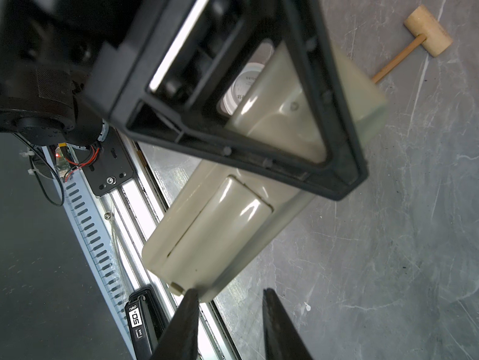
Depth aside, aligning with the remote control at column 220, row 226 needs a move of 0.2 inches to the left and 1.1 inches up.
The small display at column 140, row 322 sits 9.9 inches from the gripper's fingertips.
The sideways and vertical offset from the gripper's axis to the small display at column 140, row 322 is 4.8 inches to the left and 7.6 inches down.
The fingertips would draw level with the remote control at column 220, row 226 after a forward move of 0.5 inches.
